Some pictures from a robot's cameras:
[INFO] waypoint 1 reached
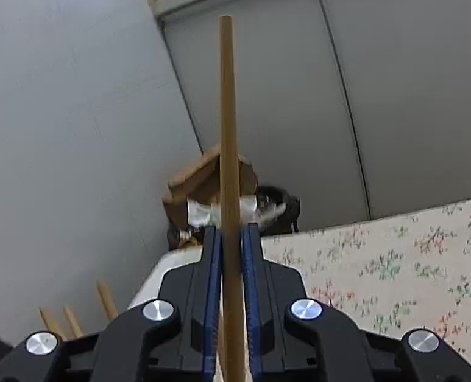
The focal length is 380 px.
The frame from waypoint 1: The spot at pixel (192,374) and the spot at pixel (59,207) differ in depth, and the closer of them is the spot at pixel (192,374).
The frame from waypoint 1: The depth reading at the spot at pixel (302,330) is 77 mm.
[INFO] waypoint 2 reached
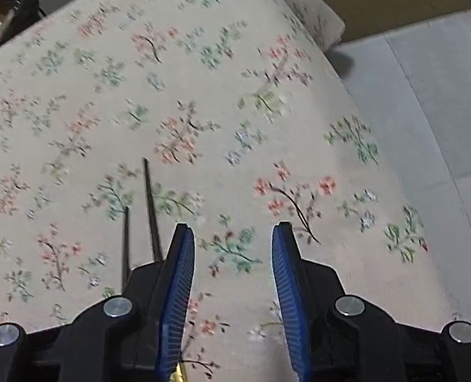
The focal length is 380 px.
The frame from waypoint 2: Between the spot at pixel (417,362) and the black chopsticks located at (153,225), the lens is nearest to the spot at pixel (417,362).
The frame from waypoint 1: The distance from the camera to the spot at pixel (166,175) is 825 mm.
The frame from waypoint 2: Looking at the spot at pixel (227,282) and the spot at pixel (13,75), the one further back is the spot at pixel (13,75).
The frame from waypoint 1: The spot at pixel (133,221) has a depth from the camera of 697 mm.
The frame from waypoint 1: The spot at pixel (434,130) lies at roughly 803 mm from the camera.
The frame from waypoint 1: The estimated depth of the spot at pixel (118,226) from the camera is 652 mm.
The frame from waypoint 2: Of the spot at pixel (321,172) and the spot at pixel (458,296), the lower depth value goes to the spot at pixel (321,172).
